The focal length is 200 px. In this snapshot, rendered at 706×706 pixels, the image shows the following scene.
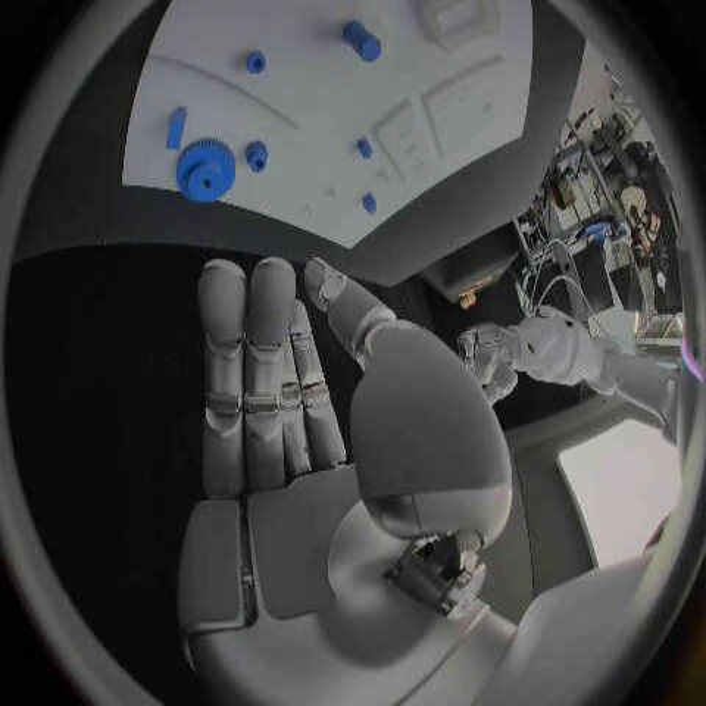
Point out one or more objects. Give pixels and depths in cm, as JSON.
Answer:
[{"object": "gear", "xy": [206, 169], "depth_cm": 12.0}]

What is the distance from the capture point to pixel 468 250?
1152 mm

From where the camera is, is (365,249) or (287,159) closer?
(287,159)

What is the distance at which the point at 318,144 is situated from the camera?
0.168 meters

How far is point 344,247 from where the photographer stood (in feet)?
1.329

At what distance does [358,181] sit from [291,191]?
0.306 feet

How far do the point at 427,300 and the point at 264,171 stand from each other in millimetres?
2899

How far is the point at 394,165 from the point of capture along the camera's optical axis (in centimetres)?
22.3

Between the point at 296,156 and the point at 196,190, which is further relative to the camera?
the point at 296,156

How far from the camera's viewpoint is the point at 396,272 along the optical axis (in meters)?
0.656

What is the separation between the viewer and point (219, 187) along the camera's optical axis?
0.476ft

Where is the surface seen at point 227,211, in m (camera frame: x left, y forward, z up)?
(0.154, 0.199, 0.145)

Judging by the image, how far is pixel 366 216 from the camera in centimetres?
32.2

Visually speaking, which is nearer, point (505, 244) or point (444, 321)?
point (505, 244)

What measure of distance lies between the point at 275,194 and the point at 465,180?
0.340m

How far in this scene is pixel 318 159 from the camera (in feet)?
0.608

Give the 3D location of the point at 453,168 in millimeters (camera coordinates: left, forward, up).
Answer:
(-177, 246, 246)

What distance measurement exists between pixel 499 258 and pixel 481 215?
866 mm
